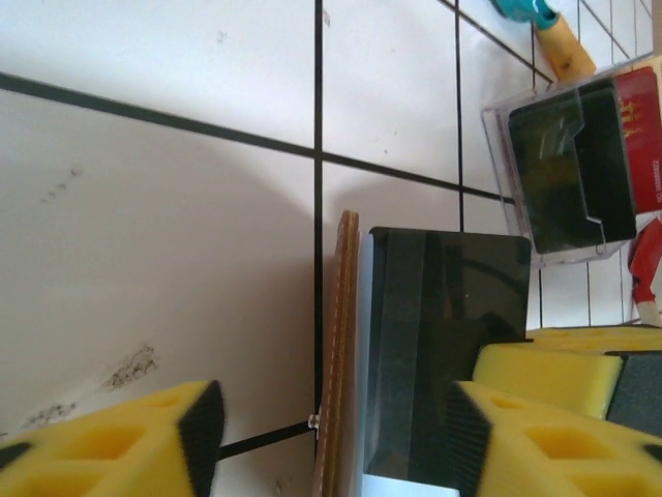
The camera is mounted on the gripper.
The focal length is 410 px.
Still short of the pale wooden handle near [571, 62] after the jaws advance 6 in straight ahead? yes
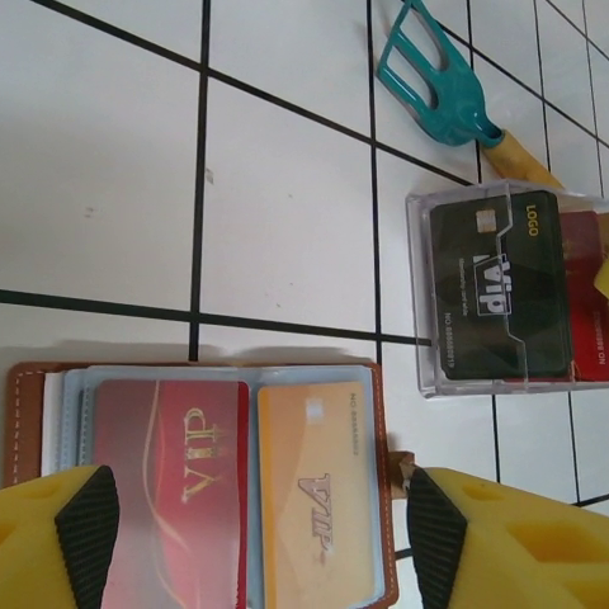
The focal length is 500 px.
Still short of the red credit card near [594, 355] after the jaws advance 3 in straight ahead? yes
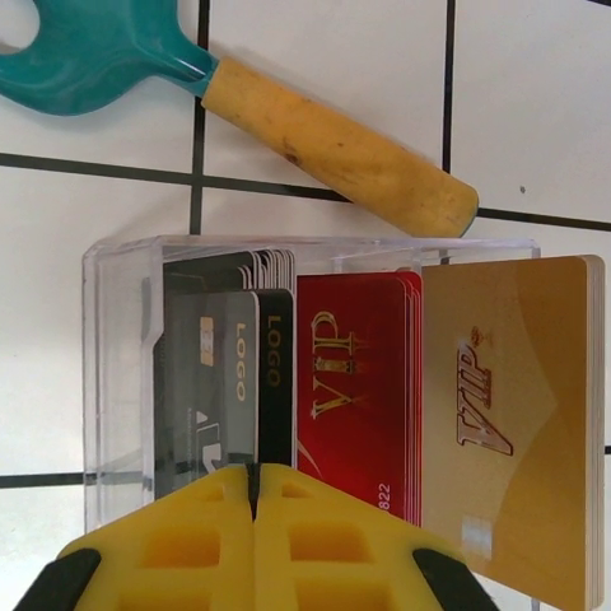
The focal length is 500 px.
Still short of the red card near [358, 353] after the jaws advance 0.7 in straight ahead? yes
